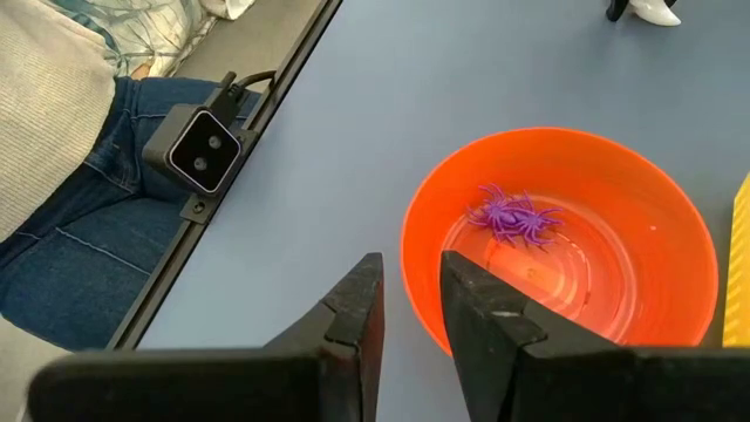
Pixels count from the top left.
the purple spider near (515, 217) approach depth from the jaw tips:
0.09 m.
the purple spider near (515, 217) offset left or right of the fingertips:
Right: 0.06 m.
